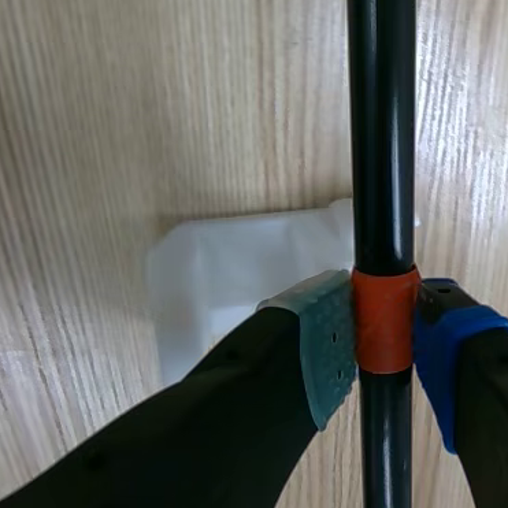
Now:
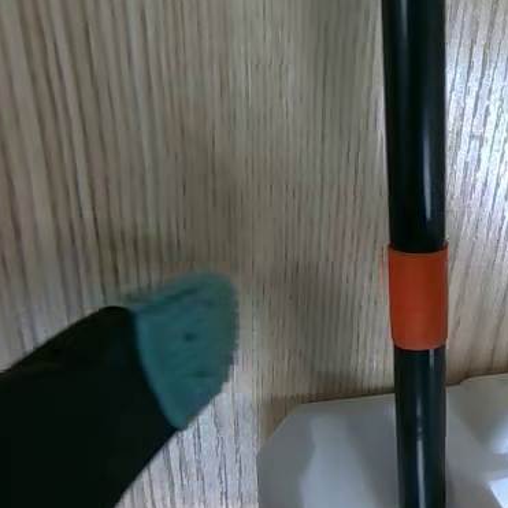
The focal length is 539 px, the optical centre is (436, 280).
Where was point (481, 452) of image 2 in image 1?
[342, 247]
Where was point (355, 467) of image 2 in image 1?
[235, 264]
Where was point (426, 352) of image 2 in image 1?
moved
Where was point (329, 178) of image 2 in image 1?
[182, 7]
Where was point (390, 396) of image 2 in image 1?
[265, 214]
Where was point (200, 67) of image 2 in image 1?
out of view
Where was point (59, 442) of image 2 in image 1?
on the gripper
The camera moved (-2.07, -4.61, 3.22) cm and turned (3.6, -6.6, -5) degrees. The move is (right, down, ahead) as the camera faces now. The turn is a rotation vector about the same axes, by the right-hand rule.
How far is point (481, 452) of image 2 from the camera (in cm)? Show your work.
Same point in image 1: (342, 247)
Lens distortion: small
Without the rotation = (342, 247) rotated by (-3.6, 6.6, 5) degrees = (407, 276)
Parallax in y = 276 - 452 = -176 px
Pixels from centre = 276 - 280 = -4 px
Depth = (focal length · move down - pixels from centre · move ahead) / parallax = (539 · (-4.61) - (-4) · 3.22) / (-176) = (-2484.79 - (-12.88)) / (-176) = -2471.91 / (-176) = 14.0 cm
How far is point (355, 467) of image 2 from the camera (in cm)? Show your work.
Same point in image 1: (235, 264)
Lens distortion: small
Without the rotation = (235, 264) rotated by (-3.6, 6.6, 5) degrees = (304, 284)
Parallax in y = 284 - 467 = -183 px
Pixels from centre = 284 - 280 = 4 px
Depth = (focal length · move down - pixels from centre · move ahead) / parallax = (539 · (-4.61) - 4 · 3.22) / (-183) = (-2484.79 - 12.88) / (-183) = -2497.67 / (-183) = 13.6 cm
